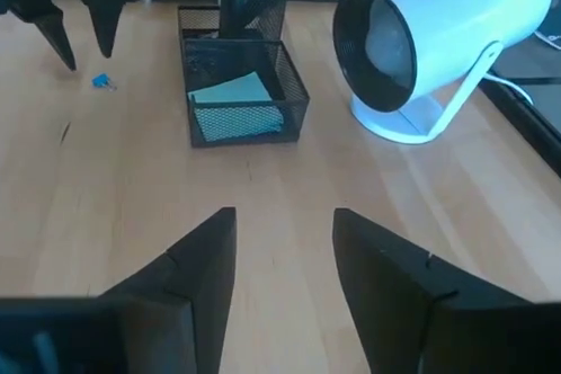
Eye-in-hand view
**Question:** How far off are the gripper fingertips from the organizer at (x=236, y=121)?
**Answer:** 22.5 centimetres

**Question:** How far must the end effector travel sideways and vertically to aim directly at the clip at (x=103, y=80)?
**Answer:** left 16.7 centimetres, up 0.9 centimetres

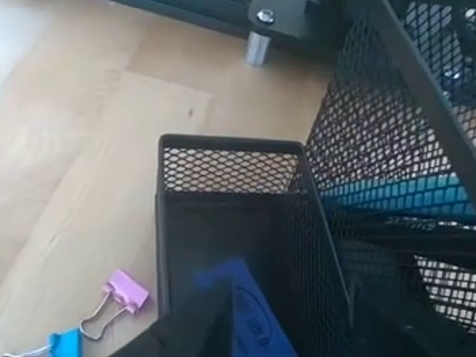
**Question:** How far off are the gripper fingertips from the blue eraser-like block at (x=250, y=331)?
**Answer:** 4.4 centimetres

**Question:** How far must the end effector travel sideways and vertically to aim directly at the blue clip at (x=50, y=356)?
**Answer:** left 7.1 centimetres, down 2.8 centimetres

